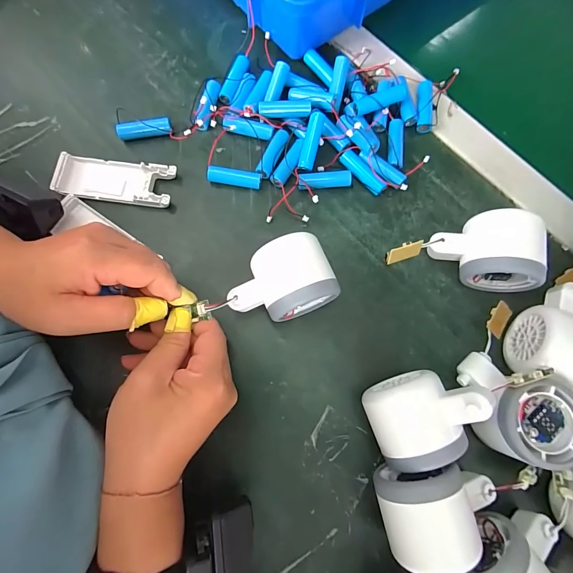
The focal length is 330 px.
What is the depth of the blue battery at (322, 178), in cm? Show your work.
Endpoints: (298, 182), (352, 178)
Actual span ≈ 5.1 cm
Apparent span = √((352 - 298)² + (182 - 178)²) = 54 px
Distance from the camera = focal length · actual span / apparent span = 330 · 5.1 / 54 = 31.2 cm
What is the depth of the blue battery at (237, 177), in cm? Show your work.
Endpoints: (207, 173), (261, 181)
Actual span ≈ 5.2 cm
Apparent span = √((261 - 207)² + (181 - 173)²) = 55 px
Distance from the camera = focal length · actual span / apparent span = 330 · 5.2 / 55 = 31.2 cm
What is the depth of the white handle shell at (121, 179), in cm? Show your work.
Endpoints: (51, 181), (170, 196)
Actual span ≈ 11.1 cm
Apparent span = √((170 - 51)² + (196 - 181)²) = 120 px
Distance from the camera = focal length · actual span / apparent span = 330 · 11.1 / 120 = 30.5 cm
